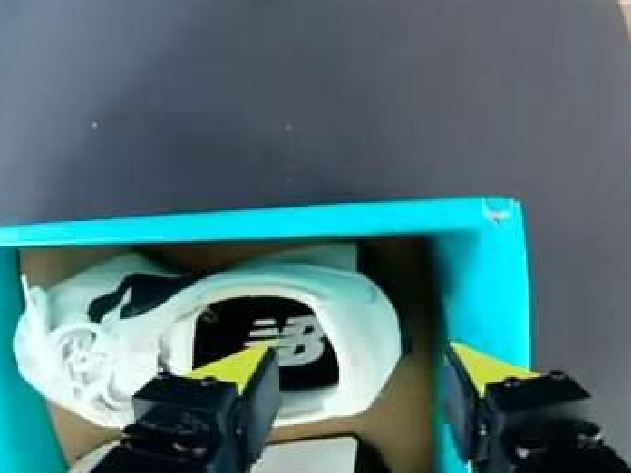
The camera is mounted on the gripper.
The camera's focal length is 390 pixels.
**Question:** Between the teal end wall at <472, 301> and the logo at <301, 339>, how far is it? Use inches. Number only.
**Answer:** 3.9

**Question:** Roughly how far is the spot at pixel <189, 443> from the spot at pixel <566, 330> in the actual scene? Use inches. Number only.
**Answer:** 11.3

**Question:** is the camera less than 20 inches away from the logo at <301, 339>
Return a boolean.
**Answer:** true

